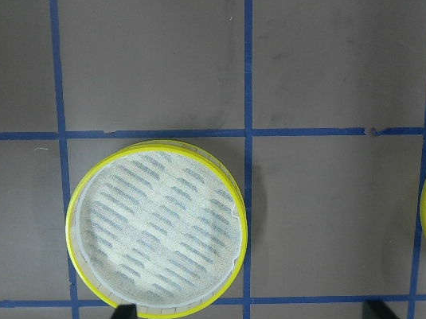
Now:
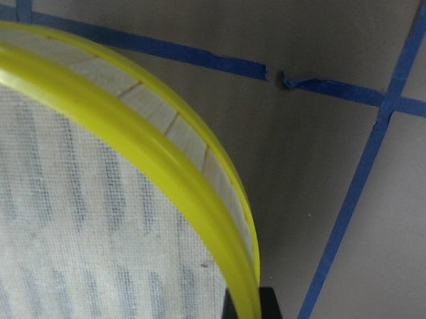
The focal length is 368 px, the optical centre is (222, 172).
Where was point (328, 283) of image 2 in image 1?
[424, 238]
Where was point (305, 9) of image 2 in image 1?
[376, 99]
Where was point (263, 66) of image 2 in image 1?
[362, 128]
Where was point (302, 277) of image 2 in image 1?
[408, 237]
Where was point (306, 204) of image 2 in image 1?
[400, 192]
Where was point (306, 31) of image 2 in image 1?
[378, 108]
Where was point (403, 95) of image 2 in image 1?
out of view
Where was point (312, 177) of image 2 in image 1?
[399, 177]
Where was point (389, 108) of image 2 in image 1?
out of view
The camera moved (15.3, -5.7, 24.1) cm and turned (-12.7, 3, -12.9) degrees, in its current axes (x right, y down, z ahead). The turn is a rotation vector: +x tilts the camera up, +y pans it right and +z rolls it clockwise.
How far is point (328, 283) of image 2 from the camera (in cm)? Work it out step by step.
In image 1: (424, 238)
Lens distortion: small
Corrected for the turn = (424, 238) rotated by (12.7, -3, 12.9) degrees = (385, 195)
Shift in y = 195 - 283 = -88 px
Pixels from centre = 195 - 172 = 23 px
Depth = (focal length · move down - pixels from centre · move ahead) / shift = (368 · (-5.7) - 23 · 24.1) / (-88) = (-2097.6 - 554.3) / (-88) = -2651.9 / (-88) = 30.1 cm
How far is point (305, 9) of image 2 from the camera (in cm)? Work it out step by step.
In image 1: (376, 99)
Lens distortion: small
Corrected for the turn = (376, 99) rotated by (12.7, -3, 12.9) degrees = (384, 49)
Shift in x = 384 - 305 = 79 px
Pixels from centre = 384 - 222 = 162 px
Depth = (focal length · move right - pixels from centre · move ahead) / shift = (368 · 15.3 - 162 · 24.1) / 79 = (5630.4 - 3904.2) / 79 = 1726.2 / 79 = 21.9 cm
